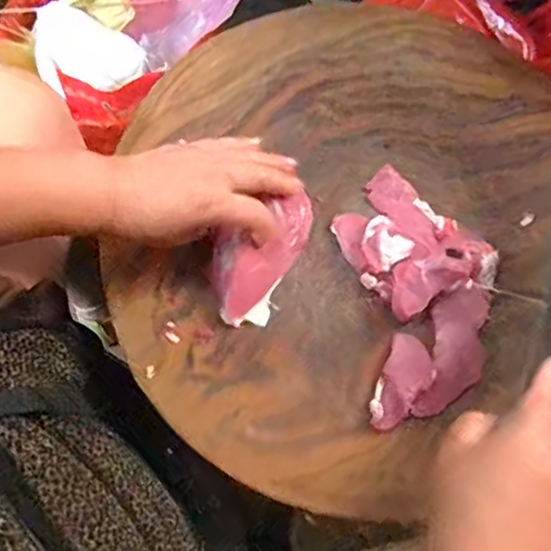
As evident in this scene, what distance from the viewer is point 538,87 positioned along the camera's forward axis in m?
0.544

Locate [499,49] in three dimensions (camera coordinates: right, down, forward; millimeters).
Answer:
(211, -213, 551)

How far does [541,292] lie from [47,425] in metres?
0.398

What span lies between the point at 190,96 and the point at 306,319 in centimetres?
23.4

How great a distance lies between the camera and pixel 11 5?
0.731 meters

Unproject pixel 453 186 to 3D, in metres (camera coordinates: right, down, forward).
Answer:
(0.159, -0.080, 0.529)

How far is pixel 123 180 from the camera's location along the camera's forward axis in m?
0.406

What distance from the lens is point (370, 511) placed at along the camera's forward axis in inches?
17.35

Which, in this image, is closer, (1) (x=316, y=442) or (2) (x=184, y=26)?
(1) (x=316, y=442)

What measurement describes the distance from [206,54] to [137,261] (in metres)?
0.215

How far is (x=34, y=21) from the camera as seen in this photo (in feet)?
2.324

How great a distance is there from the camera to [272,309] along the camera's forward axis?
49.0cm

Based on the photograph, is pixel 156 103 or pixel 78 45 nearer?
pixel 156 103

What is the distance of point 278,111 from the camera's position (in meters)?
0.548

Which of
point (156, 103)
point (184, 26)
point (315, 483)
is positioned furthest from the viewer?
point (184, 26)

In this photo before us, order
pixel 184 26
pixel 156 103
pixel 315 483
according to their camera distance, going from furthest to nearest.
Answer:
pixel 184 26
pixel 156 103
pixel 315 483

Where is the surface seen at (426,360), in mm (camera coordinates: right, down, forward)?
(118, 66, 466)

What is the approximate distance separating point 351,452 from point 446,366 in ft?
0.326

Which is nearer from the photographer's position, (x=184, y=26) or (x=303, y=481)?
(x=303, y=481)

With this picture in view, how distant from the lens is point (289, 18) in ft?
1.862

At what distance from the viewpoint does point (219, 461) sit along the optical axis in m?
0.455

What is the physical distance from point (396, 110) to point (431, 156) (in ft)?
0.183

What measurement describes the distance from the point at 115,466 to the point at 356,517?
179 millimetres
